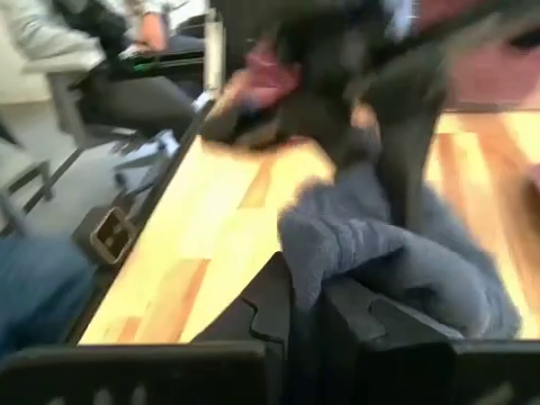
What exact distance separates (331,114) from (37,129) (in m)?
2.96

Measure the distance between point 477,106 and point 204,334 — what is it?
488 mm

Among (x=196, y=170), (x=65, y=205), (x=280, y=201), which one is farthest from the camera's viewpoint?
(x=65, y=205)

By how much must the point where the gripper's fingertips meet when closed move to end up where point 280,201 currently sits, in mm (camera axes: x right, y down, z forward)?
(3, -19, 292)

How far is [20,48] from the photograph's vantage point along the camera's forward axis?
1129 mm

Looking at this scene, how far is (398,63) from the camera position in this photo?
0.15 m

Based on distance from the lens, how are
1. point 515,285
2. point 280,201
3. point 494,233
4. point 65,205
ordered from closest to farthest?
1. point 515,285
2. point 494,233
3. point 280,201
4. point 65,205

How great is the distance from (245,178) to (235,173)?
0.060 feet

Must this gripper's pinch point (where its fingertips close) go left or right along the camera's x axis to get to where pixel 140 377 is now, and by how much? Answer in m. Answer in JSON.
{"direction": "left", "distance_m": 0.021}

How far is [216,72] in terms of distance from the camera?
23.90 inches

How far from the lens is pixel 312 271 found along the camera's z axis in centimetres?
8.6

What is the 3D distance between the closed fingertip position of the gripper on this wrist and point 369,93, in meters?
0.09

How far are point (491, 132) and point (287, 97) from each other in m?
0.34

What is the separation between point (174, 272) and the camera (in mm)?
356

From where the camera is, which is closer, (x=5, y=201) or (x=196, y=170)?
(x=196, y=170)

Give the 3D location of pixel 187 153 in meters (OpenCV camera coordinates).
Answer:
(-0.114, -0.068, 0.503)

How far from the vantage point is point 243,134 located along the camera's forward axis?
0.649ft

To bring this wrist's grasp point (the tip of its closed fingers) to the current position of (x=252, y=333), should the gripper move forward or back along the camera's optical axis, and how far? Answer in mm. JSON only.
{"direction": "back", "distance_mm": 49}

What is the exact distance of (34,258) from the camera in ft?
2.19

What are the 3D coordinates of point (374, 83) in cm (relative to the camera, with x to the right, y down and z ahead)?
(4.5, -5.1, 15.7)

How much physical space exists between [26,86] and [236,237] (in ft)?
9.90

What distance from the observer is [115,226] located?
36.3cm

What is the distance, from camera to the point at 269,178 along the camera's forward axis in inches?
17.01

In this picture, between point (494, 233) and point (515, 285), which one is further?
point (494, 233)

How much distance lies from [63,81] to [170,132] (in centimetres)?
39.6

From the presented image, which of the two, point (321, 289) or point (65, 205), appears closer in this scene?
point (321, 289)

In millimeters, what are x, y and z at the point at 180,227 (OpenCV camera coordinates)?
(-98, 28, 400)
